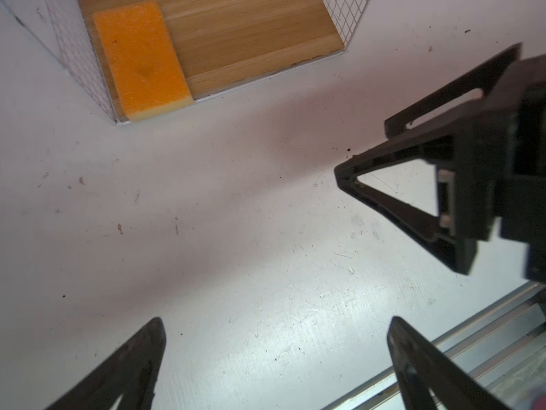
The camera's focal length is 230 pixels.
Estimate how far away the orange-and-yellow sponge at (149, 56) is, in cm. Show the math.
Actual span ≈ 6.7 cm
Opposite edges: (110, 69), (174, 48)
Span in pixels = √((174 − 110)² + (69 − 48)²) = 67 px
Distance from the camera = focal length × actual span ÷ span in pixels = 230 × 6.7 ÷ 67 = 23.0 cm
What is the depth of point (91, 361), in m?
0.214
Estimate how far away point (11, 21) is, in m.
0.264
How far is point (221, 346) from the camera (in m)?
0.230
